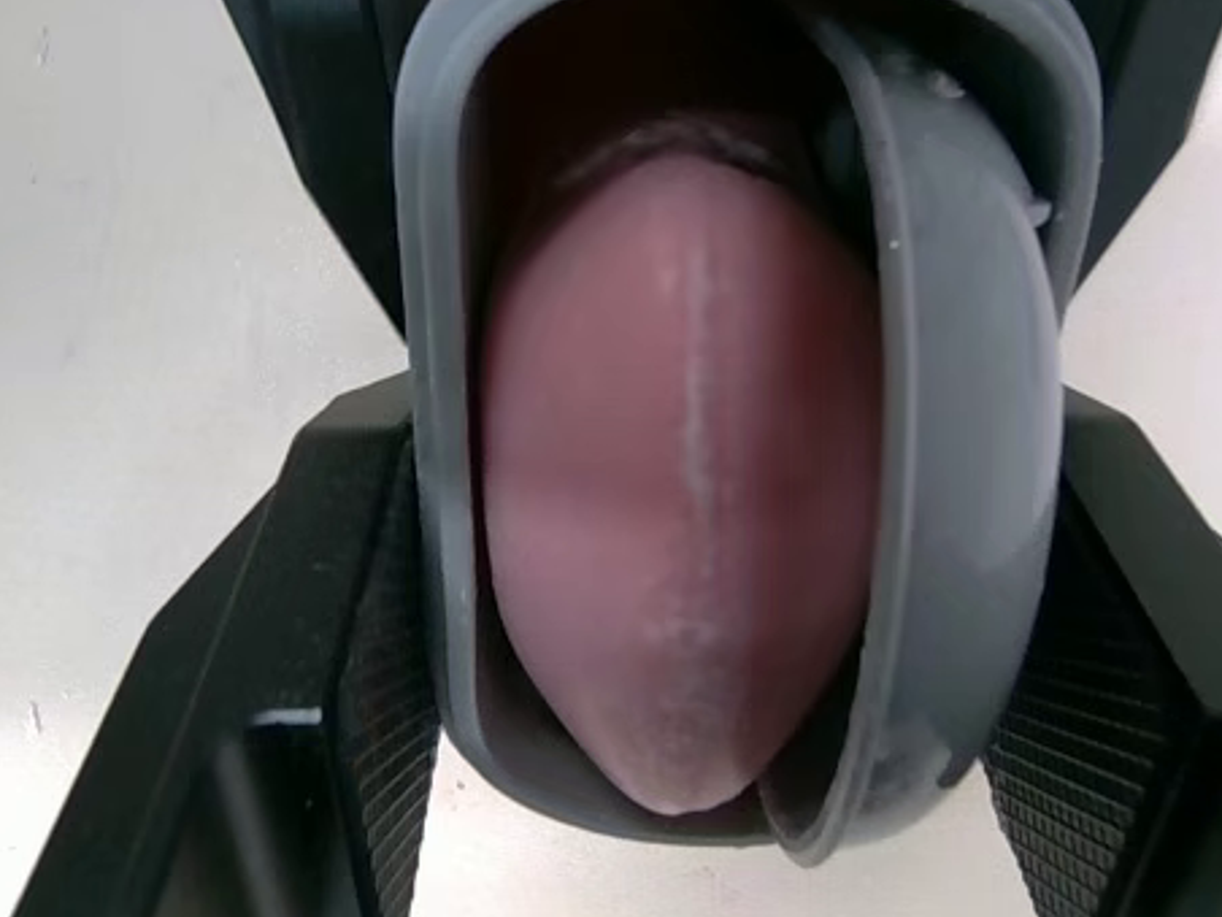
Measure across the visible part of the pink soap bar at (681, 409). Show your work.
Physical size: about 4.1 cm
Edges: (681, 152), (681, 812)
Size in pixels = 812 - 152 = 660 px
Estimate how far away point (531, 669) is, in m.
0.065
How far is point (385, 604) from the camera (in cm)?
6.3
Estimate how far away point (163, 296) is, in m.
0.151
